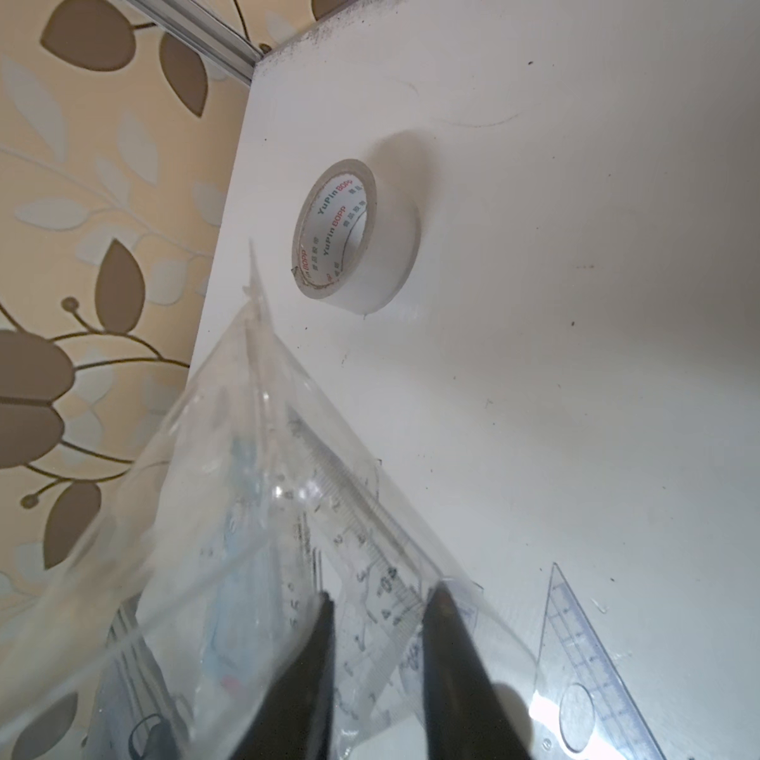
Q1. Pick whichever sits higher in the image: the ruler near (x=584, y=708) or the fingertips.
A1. The fingertips are higher in the image.

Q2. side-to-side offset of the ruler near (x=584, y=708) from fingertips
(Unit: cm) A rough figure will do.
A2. Approximately 10 centimetres to the right.

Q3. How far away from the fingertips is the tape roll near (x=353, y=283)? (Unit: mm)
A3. About 223 millimetres.

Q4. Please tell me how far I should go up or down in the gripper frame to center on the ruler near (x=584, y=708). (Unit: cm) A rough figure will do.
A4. You'd move 13 centimetres down.

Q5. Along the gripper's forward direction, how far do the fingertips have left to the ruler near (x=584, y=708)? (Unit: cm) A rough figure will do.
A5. It's 5 centimetres.

